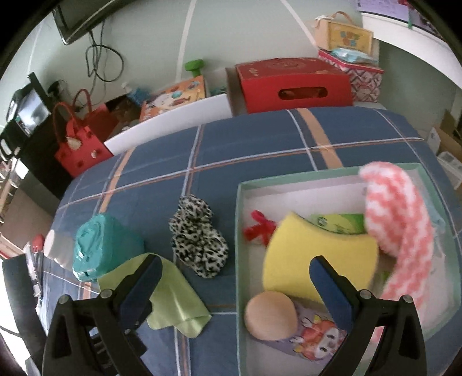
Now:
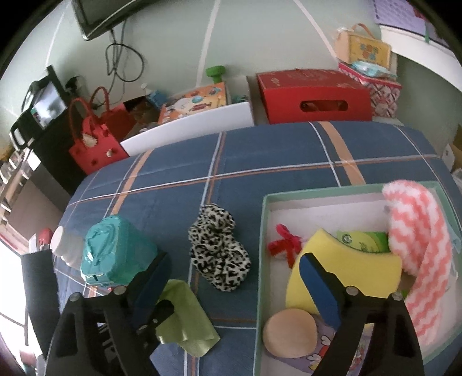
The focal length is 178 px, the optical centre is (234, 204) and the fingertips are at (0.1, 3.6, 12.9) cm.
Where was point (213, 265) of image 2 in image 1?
[194, 253]
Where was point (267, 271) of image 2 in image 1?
[244, 256]
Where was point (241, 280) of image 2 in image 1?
[221, 266]
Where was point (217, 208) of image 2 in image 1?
[194, 198]
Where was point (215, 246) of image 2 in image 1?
[194, 235]
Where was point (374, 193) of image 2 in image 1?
[350, 176]
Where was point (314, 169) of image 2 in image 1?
[290, 155]
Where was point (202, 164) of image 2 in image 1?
[182, 158]
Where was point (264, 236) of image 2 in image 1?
[239, 223]
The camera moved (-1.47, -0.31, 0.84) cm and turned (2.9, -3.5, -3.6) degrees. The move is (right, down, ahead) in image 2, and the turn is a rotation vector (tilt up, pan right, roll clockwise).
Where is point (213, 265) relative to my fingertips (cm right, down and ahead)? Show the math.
Match in image 1: (194, 253)
Lens distortion: too large to triangulate
Depth ≈ 17.8 cm
Right of the camera ≈ -2.1 cm
Down from the camera ≈ 6.4 cm
Offset = (right, down, depth) - fingertips = (-2.1, 6.4, 17.8) - (0.1, 3.6, 12.9) = (-2.2, 2.8, 4.9) cm
Is that point where the fingertips would close? no
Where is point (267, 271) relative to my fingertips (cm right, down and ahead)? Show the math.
Match in image 1: (244, 256)
Lens distortion: too large to triangulate
Depth ≈ 16.6 cm
Right of the camera ≈ 3.3 cm
Down from the camera ≈ 6.7 cm
Offset = (right, down, depth) - fingertips = (3.3, 6.7, 16.6) - (0.1, 3.6, 12.9) = (3.2, 3.1, 3.7) cm
Is that point where the fingertips would close? no
